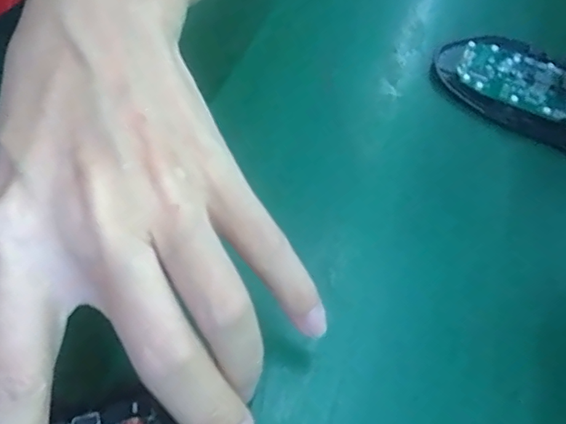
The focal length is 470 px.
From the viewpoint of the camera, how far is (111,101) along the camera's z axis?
128 mm

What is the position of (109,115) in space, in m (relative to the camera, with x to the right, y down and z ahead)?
(-0.047, -0.026, 0.127)

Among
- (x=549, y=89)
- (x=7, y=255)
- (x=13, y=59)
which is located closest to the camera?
(x=7, y=255)

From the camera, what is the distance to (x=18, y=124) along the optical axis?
4.98 inches

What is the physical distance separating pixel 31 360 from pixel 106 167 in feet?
0.176

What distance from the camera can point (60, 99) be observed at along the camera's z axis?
0.422 feet

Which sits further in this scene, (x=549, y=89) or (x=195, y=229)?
(x=549, y=89)

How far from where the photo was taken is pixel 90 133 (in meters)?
0.125

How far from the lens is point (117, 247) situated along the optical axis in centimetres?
11.8

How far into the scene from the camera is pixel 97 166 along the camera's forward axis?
0.122 m

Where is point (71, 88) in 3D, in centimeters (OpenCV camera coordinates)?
(-5.8, -3.4, 13.0)

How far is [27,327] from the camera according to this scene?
0.402ft

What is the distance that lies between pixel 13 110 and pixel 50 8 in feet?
0.110

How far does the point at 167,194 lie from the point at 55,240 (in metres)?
0.030

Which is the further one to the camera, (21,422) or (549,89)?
(549,89)

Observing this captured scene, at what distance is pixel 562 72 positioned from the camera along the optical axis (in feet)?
0.830

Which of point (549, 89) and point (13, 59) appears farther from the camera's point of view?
point (549, 89)

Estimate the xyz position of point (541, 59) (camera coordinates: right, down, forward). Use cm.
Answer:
(14.7, -8.7, 25.9)

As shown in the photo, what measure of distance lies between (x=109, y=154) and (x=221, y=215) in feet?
0.114

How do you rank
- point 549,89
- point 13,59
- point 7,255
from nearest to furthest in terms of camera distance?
point 7,255, point 13,59, point 549,89

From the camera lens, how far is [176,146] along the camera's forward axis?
132 mm

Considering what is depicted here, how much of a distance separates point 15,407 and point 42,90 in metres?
0.084

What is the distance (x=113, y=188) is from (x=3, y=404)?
0.204 feet
